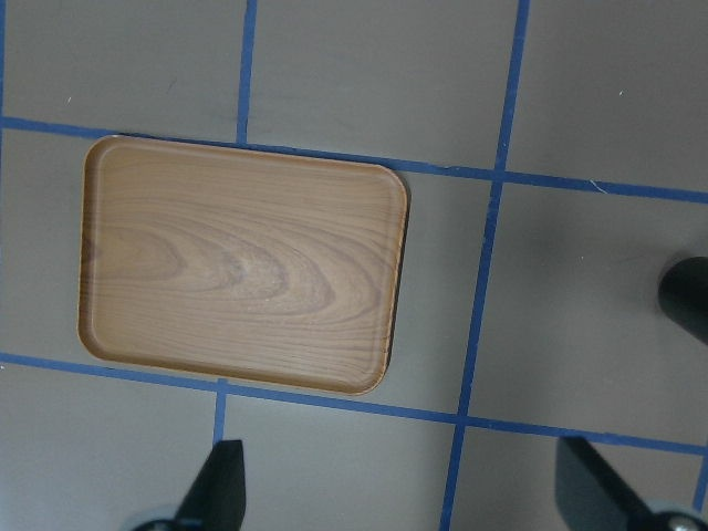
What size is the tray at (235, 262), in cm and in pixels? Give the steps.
Physical span ~ 31.3 cm
Edge pixels: (82, 244), (396, 283)
Span in the image = sqrt((396 - 82)**2 + (283 - 244)**2) = 316 px
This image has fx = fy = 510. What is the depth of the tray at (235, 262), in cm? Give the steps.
Depth = focal length * physical span / span in the image = 510 * 31.3 / 316 = 50.5 cm
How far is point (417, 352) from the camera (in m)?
0.505
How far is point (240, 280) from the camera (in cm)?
50.6
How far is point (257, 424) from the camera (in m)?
0.527
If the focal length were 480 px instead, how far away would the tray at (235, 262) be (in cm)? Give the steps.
Depth = focal length * physical span / span in the image = 480 * 31.3 / 316 = 47.5 cm
